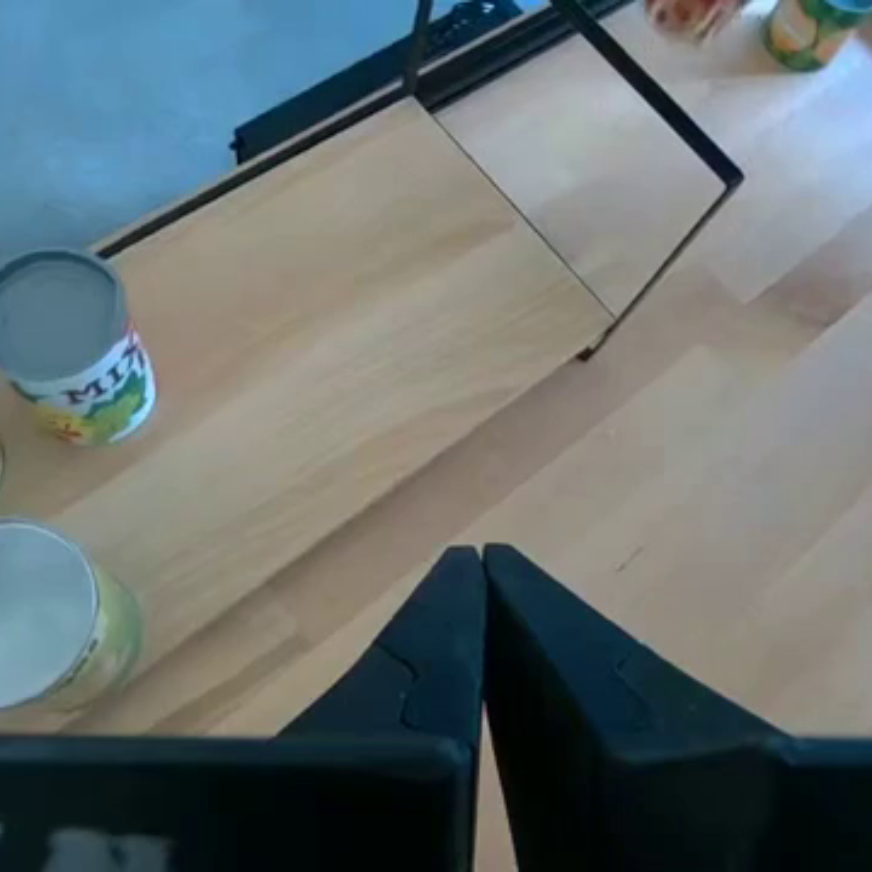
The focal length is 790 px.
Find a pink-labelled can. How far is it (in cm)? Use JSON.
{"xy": [56, 337], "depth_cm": 32.9}
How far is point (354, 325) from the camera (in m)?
0.442
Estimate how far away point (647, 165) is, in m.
0.566
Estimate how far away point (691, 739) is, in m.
0.057
